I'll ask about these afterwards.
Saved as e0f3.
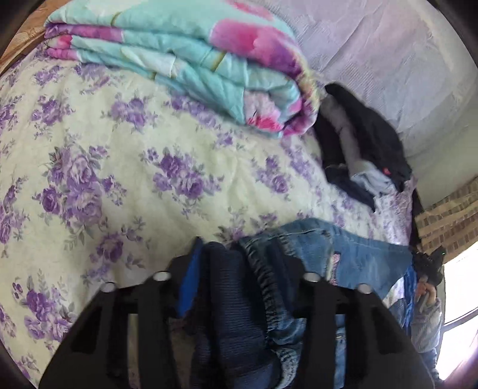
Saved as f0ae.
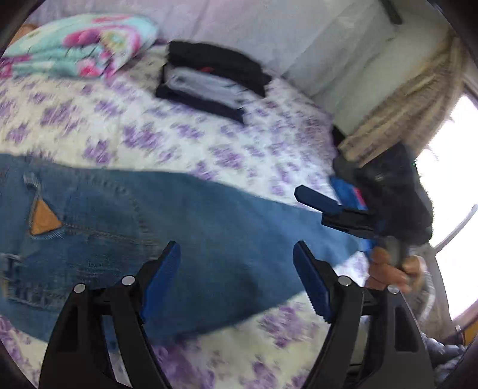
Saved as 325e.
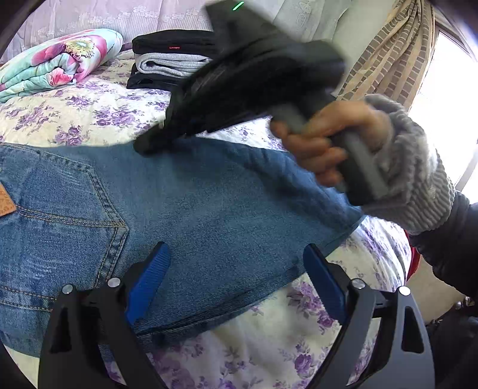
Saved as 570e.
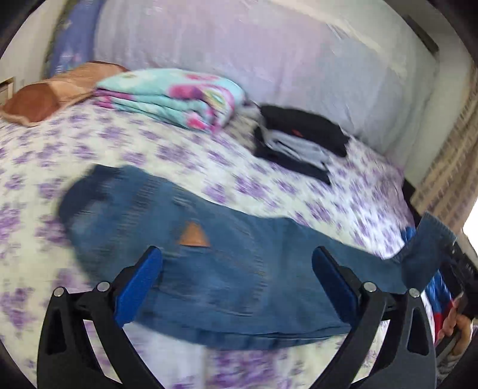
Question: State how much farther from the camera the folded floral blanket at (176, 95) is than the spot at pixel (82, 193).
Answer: around 28.7 cm

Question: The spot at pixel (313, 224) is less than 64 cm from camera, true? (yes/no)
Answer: yes

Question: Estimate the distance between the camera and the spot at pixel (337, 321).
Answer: around 15.9 cm

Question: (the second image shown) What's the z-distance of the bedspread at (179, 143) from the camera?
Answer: around 29.3 cm

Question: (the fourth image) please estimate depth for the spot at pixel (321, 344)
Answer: around 13.8 cm

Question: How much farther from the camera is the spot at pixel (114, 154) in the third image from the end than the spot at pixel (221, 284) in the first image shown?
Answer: 10.4 cm

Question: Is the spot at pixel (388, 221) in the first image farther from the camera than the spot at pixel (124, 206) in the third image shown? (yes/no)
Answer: yes

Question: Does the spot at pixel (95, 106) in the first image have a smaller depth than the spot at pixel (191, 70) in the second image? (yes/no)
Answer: yes

